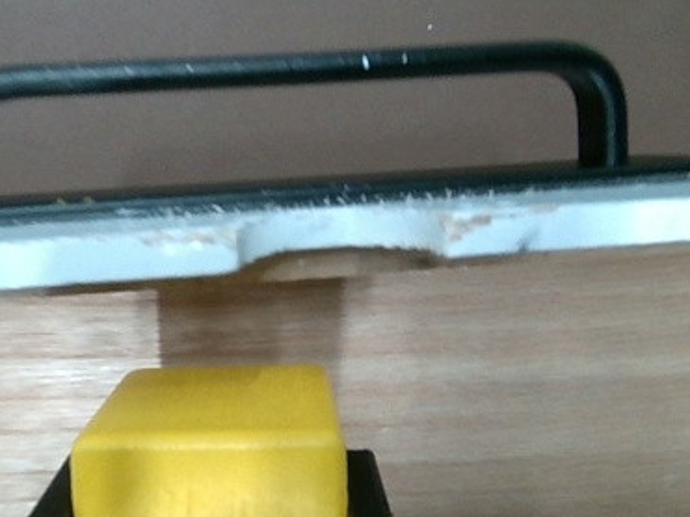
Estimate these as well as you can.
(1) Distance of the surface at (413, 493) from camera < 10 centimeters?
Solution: No.
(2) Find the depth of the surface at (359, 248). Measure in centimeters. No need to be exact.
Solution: 14 centimeters.
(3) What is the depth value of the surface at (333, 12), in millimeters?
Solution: 304 millimeters.
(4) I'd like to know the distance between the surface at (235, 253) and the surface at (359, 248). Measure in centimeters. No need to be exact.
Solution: 3 centimeters.
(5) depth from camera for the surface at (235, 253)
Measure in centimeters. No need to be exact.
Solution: 13 centimeters.
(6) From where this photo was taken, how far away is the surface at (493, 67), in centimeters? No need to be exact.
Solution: 17 centimeters.
